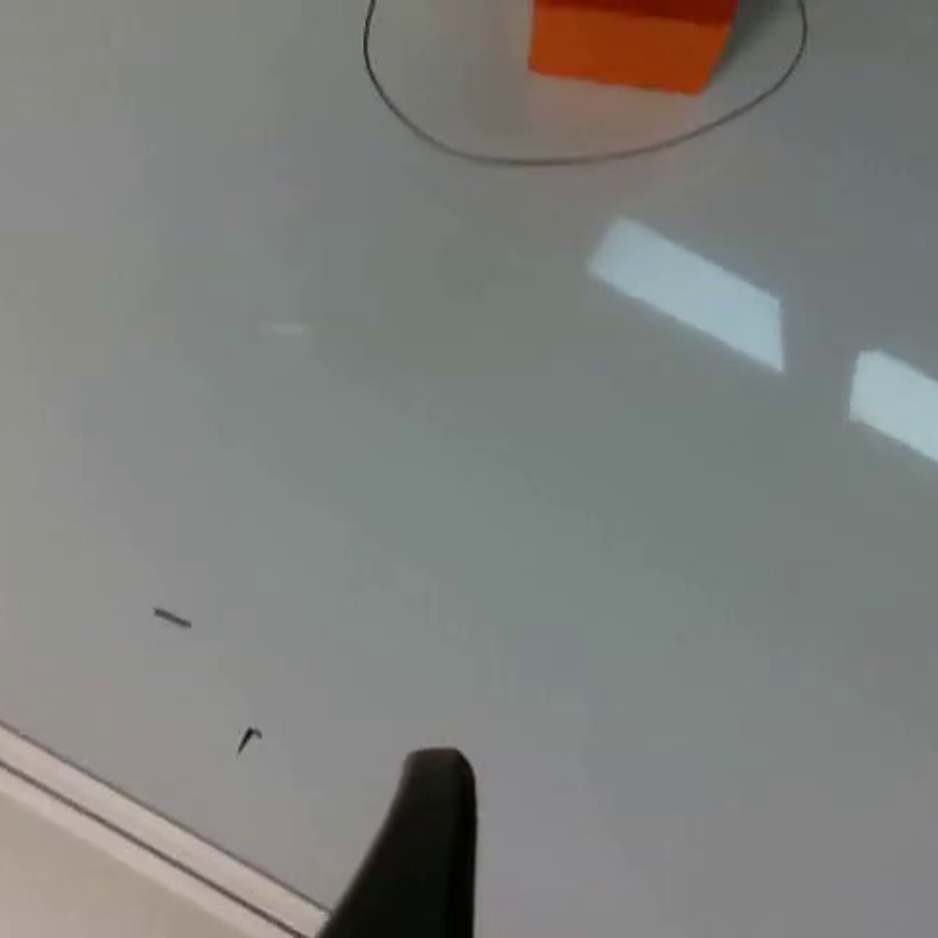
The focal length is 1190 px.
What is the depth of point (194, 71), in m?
0.373
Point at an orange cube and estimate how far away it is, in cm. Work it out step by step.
Location: (630, 40)
Endpoints: (530, 47), (724, 47)
Apparent size = 724 - 530 = 194 px
Real size ~ 5.5 cm
Depth = focal length * real size / apparent size = 1190 * 5.5 / 194 = 33.7 cm
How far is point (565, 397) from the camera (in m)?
0.357
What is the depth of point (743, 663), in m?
0.348
